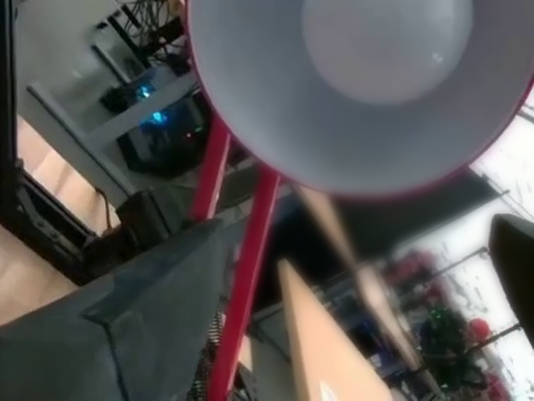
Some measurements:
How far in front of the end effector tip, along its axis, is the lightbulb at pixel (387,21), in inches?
Around 2.2 inches
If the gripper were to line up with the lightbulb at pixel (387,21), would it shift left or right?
Right
